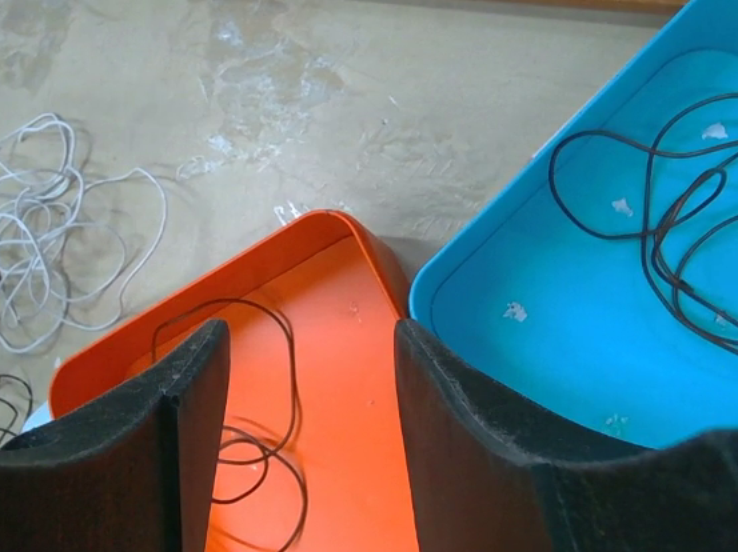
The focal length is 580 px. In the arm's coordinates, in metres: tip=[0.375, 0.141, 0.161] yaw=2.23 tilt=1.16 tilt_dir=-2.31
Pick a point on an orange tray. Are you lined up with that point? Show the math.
Orange tray: at (319, 271)
Where the gripper would land if lowered straight down: (426, 364)
Offset right in the picture ≈ -0.055 m
Offset up in the picture ≈ 0.051 m
Picture right, in the arm's axes = (cos(yaw), sin(yaw)) = (cos(2.23), sin(2.23)) = (-0.612, 0.790)
Picture up, in the arm's axes = (-sin(yaw), cos(yaw)) = (-0.790, -0.612)
Move = offset right × picture right + offset up × picture up = -0.055 × (-0.612, 0.790) + 0.051 × (-0.790, -0.612) = (-0.007, -0.075) m
Goal = tip + move = (0.375, 0.141) + (-0.007, -0.075) = (0.368, 0.066) m
Distance to move = √((-0.007)² + (-0.075)²) = 0.075 m
Lined up (within 0.02 m)? 0.075 ≥ 0.02, so no
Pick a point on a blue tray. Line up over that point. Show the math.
Blue tray: at (535, 300)
Where the gripper would land if lowered straight down: (426, 364)
Offset right in the picture ≈ 0.053 m
Offset up in the picture ≈ 0.027 m
Picture right, in the arm's axes = (cos(yaw), sin(yaw)) = (cos(2.23), sin(2.23)) = (-0.612, 0.790)
Picture up, in the arm's axes = (-sin(yaw), cos(yaw)) = (-0.790, -0.612)
Move = offset right × picture right + offset up × picture up = 0.053 × (-0.612, 0.790) + 0.027 × (-0.790, -0.612) = (-0.054, 0.025) m
Goal = tip + move = (0.375, 0.141) + (-0.054, 0.025) = (0.321, 0.166) m
Distance to move = √((-0.054)² + 0.025²) = 0.060 m
Lined up already (within 0.02 m)? 0.060 ≥ 0.02, so no
